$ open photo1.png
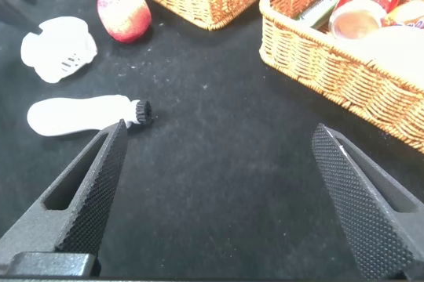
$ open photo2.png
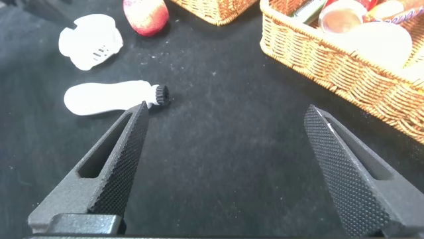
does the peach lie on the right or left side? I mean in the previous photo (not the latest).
left

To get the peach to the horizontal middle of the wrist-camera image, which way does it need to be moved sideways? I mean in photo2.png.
right

